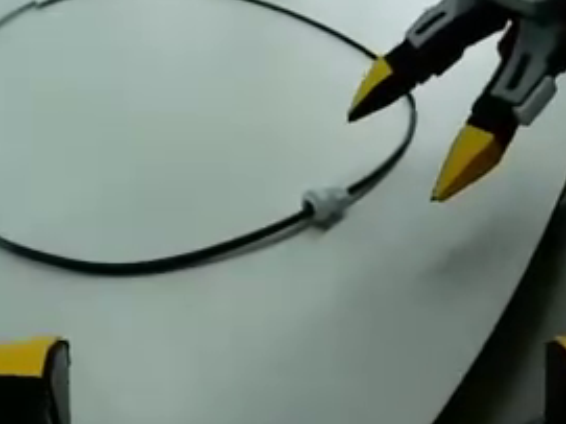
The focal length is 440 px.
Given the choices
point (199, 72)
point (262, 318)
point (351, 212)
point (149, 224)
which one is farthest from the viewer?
point (199, 72)

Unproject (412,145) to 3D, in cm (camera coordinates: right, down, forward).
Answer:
(11.7, -5.9, 38.5)

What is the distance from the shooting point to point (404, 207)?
1.070 feet

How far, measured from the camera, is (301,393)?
216 millimetres

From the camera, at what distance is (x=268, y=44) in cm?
46.2

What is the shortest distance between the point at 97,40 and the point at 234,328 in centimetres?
33.1

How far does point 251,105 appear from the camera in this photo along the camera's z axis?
1.237 ft

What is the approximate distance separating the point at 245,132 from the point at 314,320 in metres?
0.168

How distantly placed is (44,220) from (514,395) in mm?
313

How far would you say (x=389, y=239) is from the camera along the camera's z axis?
30.2 centimetres

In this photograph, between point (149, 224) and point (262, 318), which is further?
point (149, 224)

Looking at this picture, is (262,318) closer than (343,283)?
Yes

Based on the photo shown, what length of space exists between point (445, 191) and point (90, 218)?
219 mm

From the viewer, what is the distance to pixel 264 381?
217 millimetres

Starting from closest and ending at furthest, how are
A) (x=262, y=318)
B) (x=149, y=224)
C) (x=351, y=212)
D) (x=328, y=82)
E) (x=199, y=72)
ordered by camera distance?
(x=262, y=318) → (x=149, y=224) → (x=351, y=212) → (x=199, y=72) → (x=328, y=82)

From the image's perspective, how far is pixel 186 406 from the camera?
0.200 m

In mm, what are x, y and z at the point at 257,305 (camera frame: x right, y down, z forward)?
(-14, 54, 248)

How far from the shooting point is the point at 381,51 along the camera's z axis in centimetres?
51.3

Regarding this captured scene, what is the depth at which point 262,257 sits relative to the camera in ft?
0.888

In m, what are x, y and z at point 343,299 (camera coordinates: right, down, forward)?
(0.036, 0.053, 0.262)

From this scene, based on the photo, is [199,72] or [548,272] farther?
[199,72]

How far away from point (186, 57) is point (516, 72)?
1.007 ft

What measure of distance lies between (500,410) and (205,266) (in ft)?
0.656
